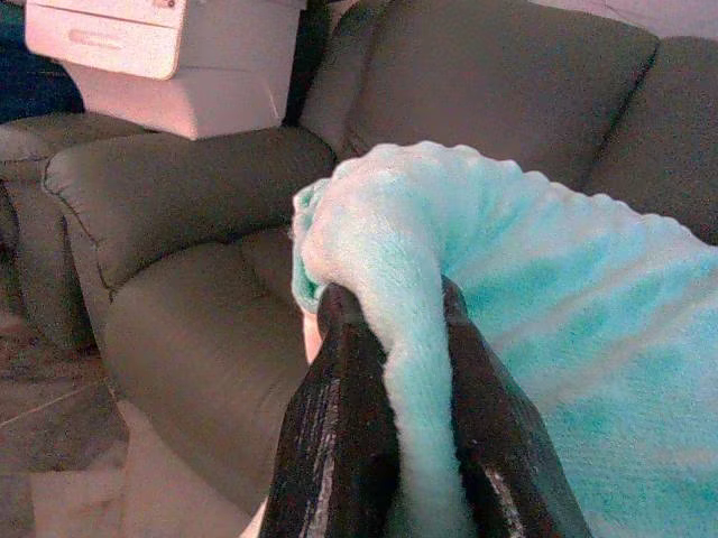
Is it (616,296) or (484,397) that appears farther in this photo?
(616,296)

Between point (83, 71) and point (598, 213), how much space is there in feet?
3.07

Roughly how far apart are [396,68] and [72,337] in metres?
0.82

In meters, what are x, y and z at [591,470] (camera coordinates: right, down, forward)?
(0.041, 0.036, 0.080)

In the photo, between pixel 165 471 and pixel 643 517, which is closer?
pixel 643 517

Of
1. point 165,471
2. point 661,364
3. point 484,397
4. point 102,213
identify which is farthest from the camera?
point 165,471

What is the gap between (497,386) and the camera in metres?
0.06

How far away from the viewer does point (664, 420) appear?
8.9 cm

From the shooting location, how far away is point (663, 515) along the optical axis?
77 millimetres

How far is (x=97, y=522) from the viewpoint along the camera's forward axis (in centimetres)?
78.7

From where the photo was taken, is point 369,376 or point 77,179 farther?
point 77,179

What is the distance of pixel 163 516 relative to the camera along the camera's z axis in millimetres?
803

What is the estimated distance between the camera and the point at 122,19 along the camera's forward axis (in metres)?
0.70

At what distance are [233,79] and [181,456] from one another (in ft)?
2.16

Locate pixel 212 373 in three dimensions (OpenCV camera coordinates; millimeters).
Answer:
(-194, 134, 578)

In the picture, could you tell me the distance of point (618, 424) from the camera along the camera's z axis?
0.289 ft

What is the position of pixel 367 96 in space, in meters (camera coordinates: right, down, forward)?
(0.007, -0.347, 0.908)

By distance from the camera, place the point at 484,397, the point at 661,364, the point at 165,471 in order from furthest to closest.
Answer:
the point at 165,471 > the point at 661,364 > the point at 484,397

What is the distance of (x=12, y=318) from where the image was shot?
1.08m

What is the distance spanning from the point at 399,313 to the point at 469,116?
0.82 meters

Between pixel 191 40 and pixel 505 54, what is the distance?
538 millimetres

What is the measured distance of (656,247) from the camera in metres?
0.13

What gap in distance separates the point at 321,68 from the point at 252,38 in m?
0.20
